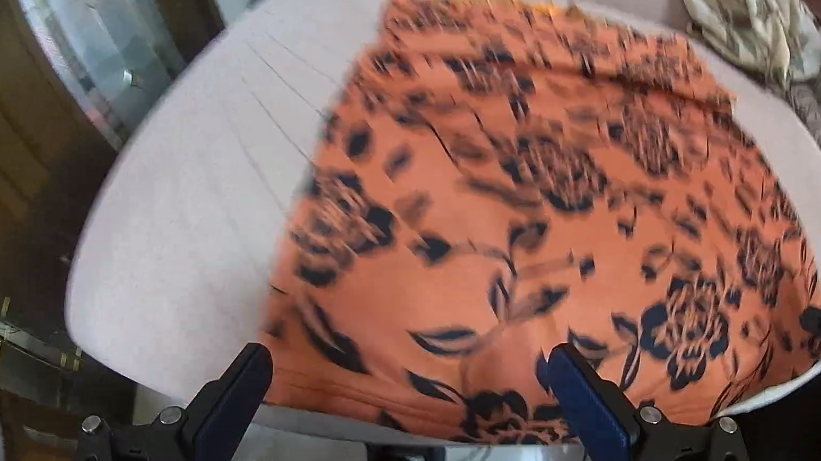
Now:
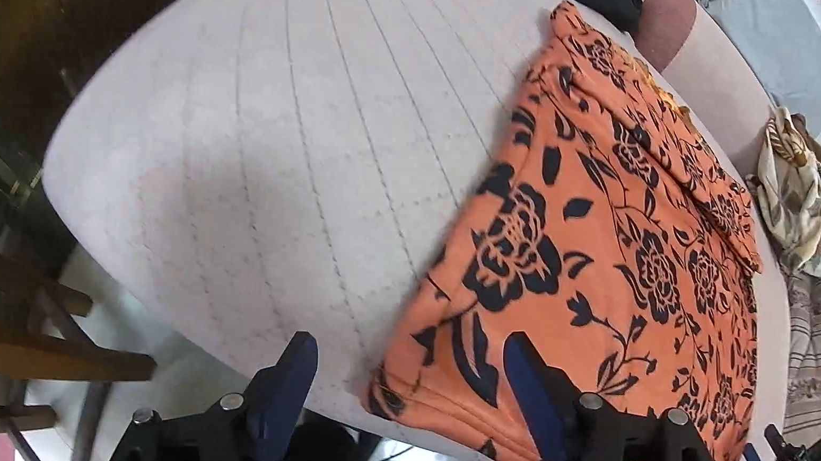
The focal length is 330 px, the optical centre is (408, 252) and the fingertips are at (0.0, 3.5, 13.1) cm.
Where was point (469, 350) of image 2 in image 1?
[318, 329]
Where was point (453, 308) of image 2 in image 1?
[292, 298]
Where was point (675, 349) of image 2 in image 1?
[624, 234]
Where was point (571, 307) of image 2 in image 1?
[418, 250]
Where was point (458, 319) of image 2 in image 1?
[299, 305]
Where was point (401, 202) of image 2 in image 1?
[248, 236]
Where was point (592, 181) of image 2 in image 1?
[409, 129]
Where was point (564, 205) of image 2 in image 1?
[383, 165]
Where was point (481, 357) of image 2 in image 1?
[331, 331]
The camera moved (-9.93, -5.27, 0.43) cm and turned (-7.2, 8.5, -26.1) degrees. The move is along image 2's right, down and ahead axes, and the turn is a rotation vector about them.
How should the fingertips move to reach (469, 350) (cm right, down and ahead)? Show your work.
Same point in image 1: (318, 329)
Lens distortion: small
Corrected for the turn = (318, 329) rotated by (7.2, -8.5, 26.1) degrees = (249, 230)
Parallax in x = 249 - 469 = -220 px
Pixels from centre = 249 - 408 = -159 px
Depth = (focal length × move right - pixels from centre × move ahead) / parallax = (330 × (-9.93) - (-159) × 0.43) / (-220) = (-3276.9 - (-68.37)) / (-220) = -3208.53 / (-220) = 14.6 cm
Right of the camera ≈ 2.8 cm
Down from the camera ≈ 4.5 cm
Offset = (right, down, depth) - fingertips = (2.8, 4.5, 14.6) - (0.0, 3.5, 13.1) = (2.8, 1.0, 1.5) cm
Between the fingers? maybe
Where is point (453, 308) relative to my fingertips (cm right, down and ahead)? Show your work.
Same point in image 1: (292, 298)
Lens distortion: small
Corrected for the turn = (292, 298) rotated by (7.2, -8.5, 26.1) degrees = (235, 188)
Parallax in x = 235 - 453 = -218 px
Pixels from centre = 235 - 408 = -173 px
Depth = (focal length × move right - pixels from centre × move ahead) / parallax = (330 × (-9.93) - (-173) × 0.43) / (-218) = (-3276.9 - (-74.39)) / (-218) = -3202.51 / (-218) = 14.7 cm
Right of the camera = (x - centre x) × depth / focal length = (453 - 408) × 14.7 / 330 = 2.0 cm
Down from the camera = (y - centre y) × depth / focal length = (308 - 252) × 14.7 / 330 = 2.5 cm
Offset = (right, down, depth) - fingertips = (2.0, 2.5, 14.7) - (0.0, 3.5, 13.1) = (2.0, -1.0, 1.6) cm
Between the fingers? no
